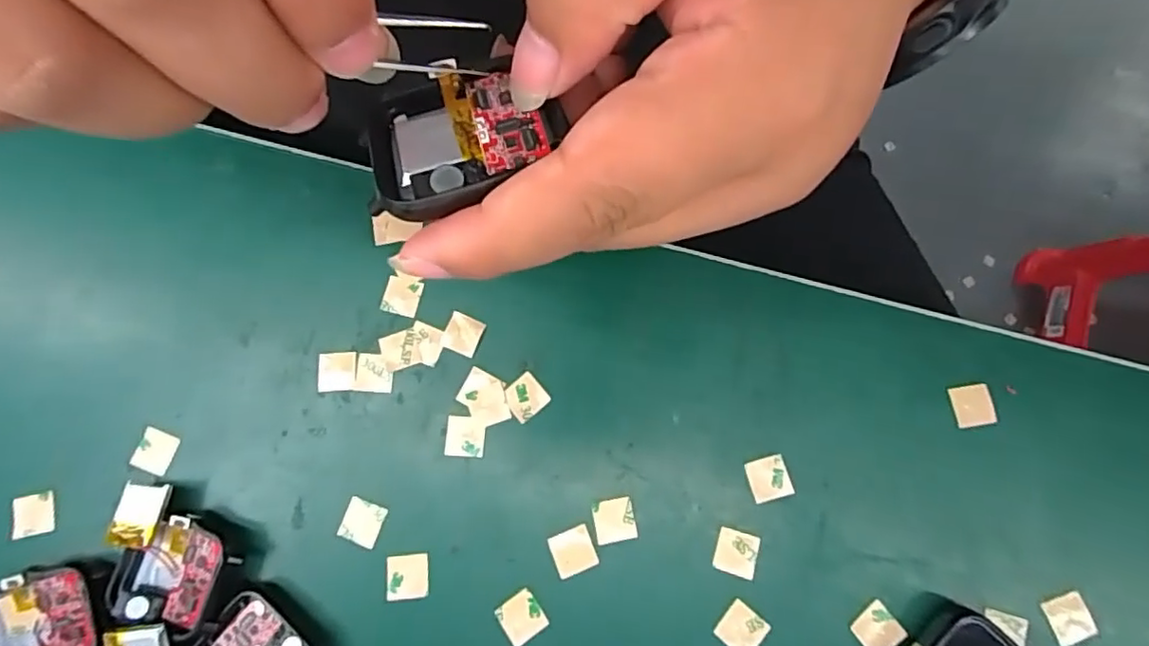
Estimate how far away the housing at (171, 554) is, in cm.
23.0
